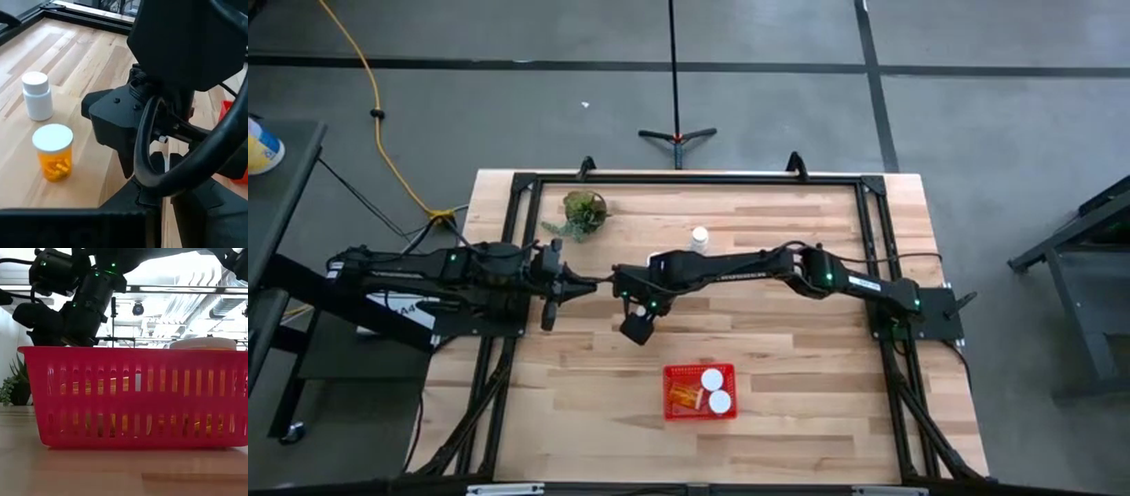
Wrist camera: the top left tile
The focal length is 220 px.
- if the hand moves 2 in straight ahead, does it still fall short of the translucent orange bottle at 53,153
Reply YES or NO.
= YES.
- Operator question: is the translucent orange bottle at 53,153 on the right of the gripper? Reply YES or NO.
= NO.
